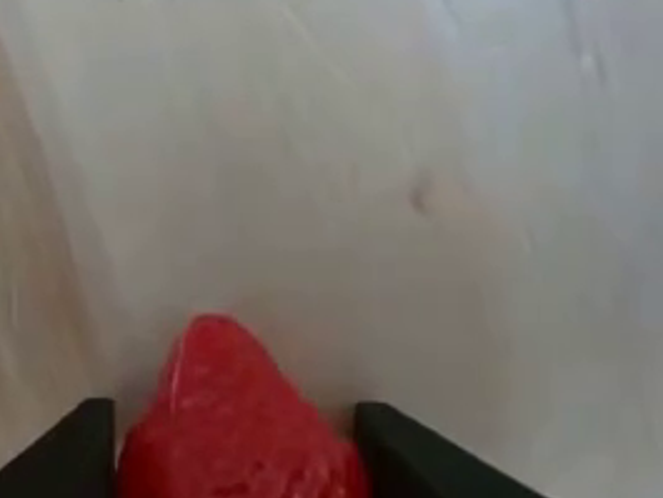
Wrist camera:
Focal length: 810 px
Which is closest to the camera between the spot at pixel (431, 218) and the red strawberry at (238, 486)?
[1] the spot at pixel (431, 218) [2] the red strawberry at (238, 486)
2
From where this photo was taken, how far away is the spot at pixel (479, 158)?
[1] 10.8 cm [2] 21.0 cm
1
Estimate the distance between the camera and the spot at pixel (561, 213).
[1] 5.8 cm [2] 11.0 cm
2
Quick check: how far is the red strawberry at (238, 486) from the spot at pixel (531, 444)?
[1] 10.1 cm [2] 2.2 cm [3] 4.7 cm [4] 1.0 cm
3
Depth of the spot at pixel (168, 419) from the viewer?
[1] 40.6 cm [2] 19.2 cm [3] 9.1 cm
3
So how far is the spot at pixel (168, 419) from the spot at pixel (561, 213)?
[1] 5.6 cm [2] 3.3 cm [3] 9.3 cm [4] 15.5 cm
1
